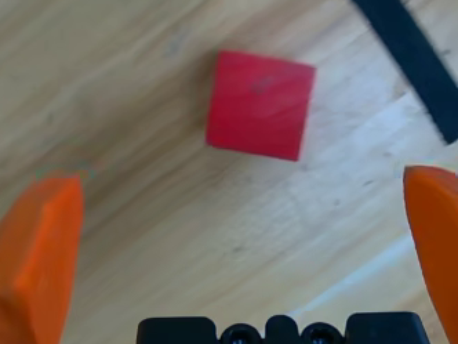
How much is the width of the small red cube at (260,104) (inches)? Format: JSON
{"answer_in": 1.5}

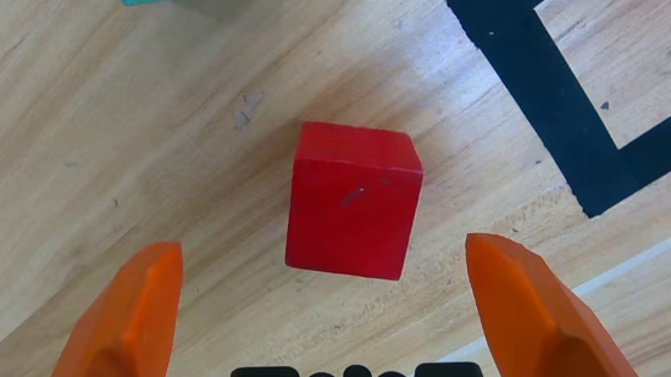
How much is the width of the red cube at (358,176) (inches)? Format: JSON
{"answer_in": 1.5}

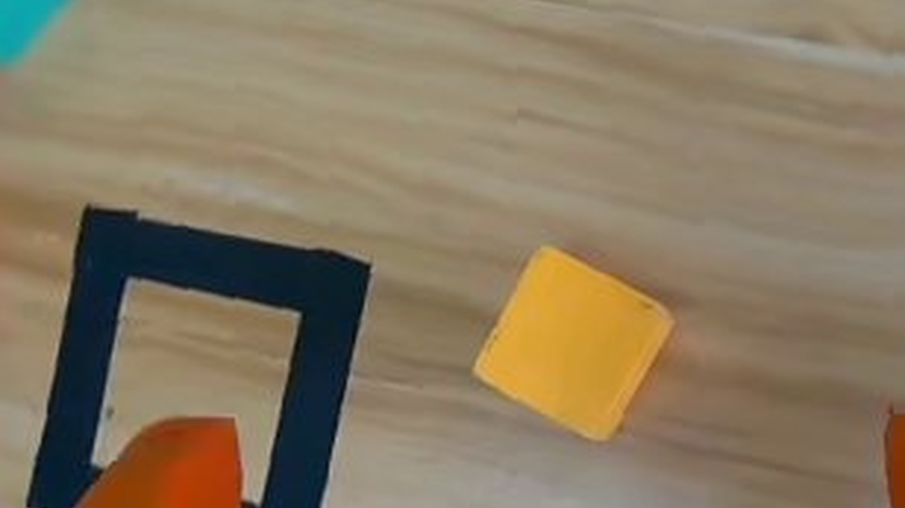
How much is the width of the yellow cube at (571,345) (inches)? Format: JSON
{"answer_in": 1.6}

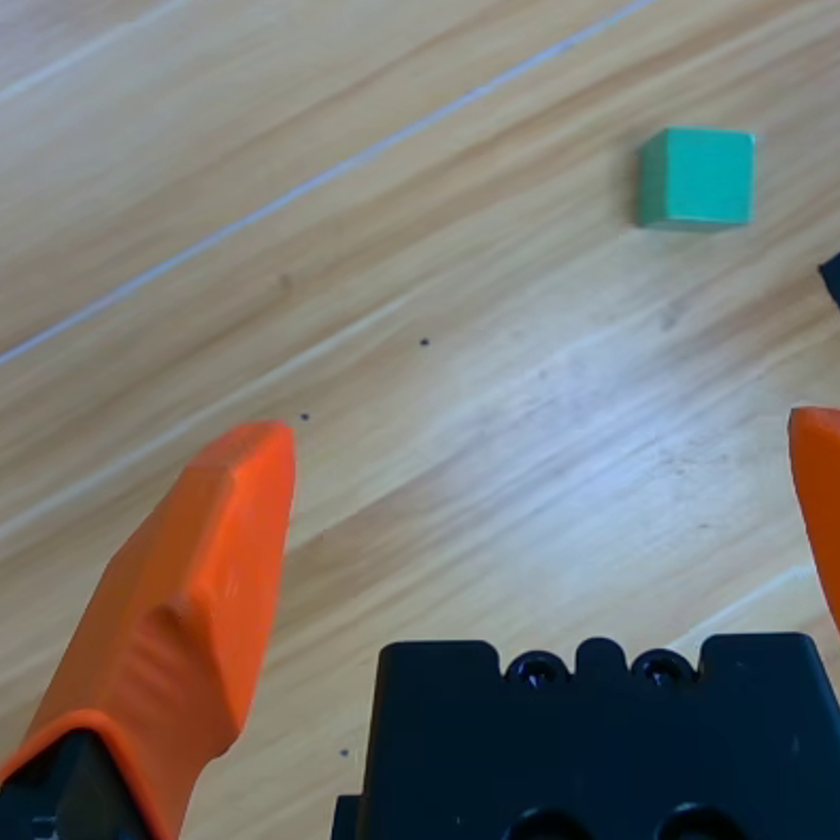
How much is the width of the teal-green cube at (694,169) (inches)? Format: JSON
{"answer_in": 2.0}

